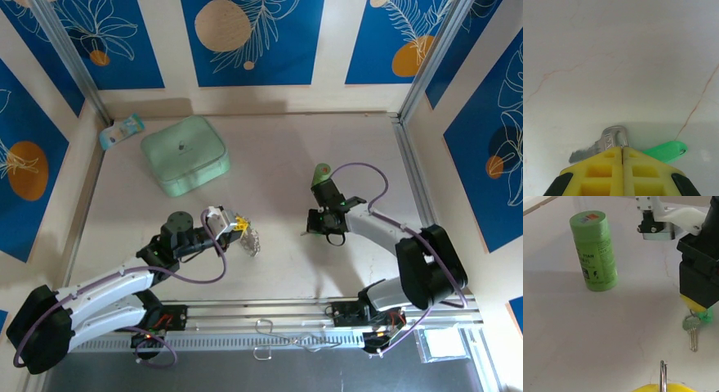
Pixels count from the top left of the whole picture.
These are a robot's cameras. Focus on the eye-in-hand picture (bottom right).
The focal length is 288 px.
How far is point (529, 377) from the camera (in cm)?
31.5
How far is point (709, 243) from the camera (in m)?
0.276
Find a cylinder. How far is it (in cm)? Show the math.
Pixel: (593, 250)
Opposite edges: (586, 211), (606, 290)
Size in the image = √((606 - 586)² + (290 - 211)²) = 81 px
True size ≈ 11.4 cm
Distance = focal length · true size / size in the image = 288 · 11.4 / 81 = 40.5 cm
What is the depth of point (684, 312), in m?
0.383
